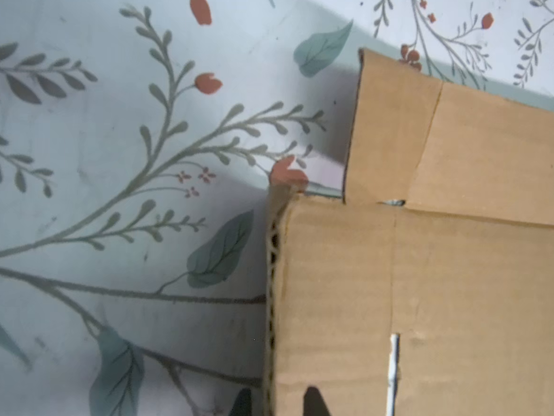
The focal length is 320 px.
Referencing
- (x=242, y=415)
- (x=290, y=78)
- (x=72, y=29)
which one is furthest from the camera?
(x=290, y=78)

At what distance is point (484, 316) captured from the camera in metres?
0.15

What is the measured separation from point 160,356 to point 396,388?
98 mm

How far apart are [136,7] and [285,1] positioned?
0.05m

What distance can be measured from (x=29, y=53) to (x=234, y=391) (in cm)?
11.9

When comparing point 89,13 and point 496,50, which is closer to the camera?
point 89,13

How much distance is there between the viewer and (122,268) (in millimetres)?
101

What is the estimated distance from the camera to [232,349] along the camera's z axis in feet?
0.36

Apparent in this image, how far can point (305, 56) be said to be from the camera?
125 millimetres

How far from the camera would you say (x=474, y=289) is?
149mm

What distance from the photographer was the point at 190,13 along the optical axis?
0.11 metres

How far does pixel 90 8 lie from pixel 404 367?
169 mm

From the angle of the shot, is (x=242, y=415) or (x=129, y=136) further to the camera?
(x=129, y=136)

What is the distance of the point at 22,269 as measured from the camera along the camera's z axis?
9.3 centimetres

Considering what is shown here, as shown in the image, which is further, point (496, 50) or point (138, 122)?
point (496, 50)

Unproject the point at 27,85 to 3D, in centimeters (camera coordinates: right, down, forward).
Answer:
(-7.3, -3.3, 9.5)

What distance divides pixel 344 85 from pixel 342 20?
24mm

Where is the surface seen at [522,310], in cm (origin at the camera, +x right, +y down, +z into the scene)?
(12.5, 4.9, 15.9)

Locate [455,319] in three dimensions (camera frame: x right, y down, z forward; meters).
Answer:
(0.082, 0.048, 0.144)

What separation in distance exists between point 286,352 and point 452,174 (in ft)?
0.32

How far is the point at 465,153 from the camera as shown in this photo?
0.14 meters

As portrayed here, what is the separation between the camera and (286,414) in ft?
0.38

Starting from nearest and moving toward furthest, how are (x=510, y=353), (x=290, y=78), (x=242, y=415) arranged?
(x=242, y=415)
(x=290, y=78)
(x=510, y=353)
